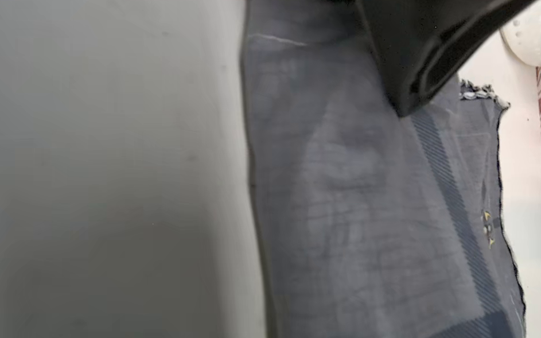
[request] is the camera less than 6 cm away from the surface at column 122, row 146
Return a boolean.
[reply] false
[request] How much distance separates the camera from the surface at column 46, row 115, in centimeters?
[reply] 8.9 cm
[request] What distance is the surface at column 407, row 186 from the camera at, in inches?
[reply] 4.2 in
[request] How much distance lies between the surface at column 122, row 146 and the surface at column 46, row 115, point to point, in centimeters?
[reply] 1.4 cm
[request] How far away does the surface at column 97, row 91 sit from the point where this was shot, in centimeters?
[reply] 9.5 cm
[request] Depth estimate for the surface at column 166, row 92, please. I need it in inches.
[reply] 4.1 in
